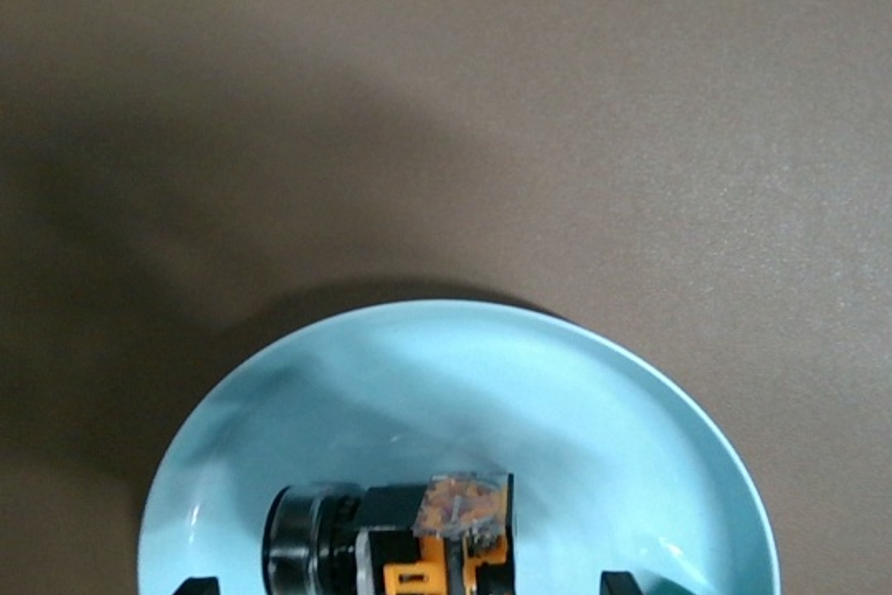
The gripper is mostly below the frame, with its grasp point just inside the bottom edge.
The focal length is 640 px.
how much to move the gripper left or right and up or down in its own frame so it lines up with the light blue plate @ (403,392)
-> 0.2 inches to the left; 1.8 inches up
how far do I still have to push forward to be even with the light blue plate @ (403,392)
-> 1.0 inches
